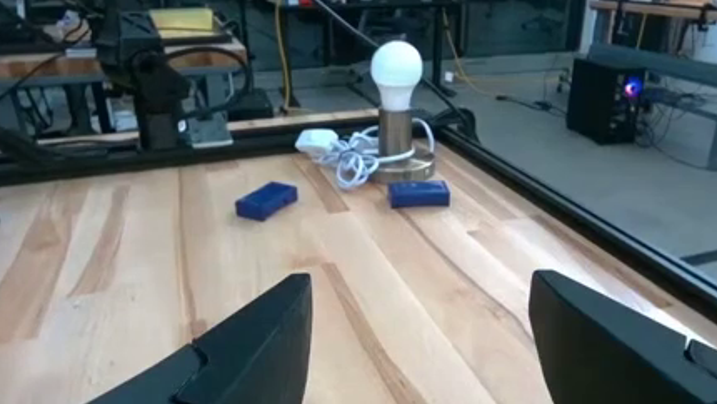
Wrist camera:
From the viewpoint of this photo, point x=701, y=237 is 2.189 m away.
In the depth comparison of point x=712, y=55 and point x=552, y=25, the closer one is point x=712, y=55.
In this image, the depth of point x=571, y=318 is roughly 0.086 m.
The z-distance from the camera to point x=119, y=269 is 0.466 m.
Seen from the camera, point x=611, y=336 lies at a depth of 0.074 m.
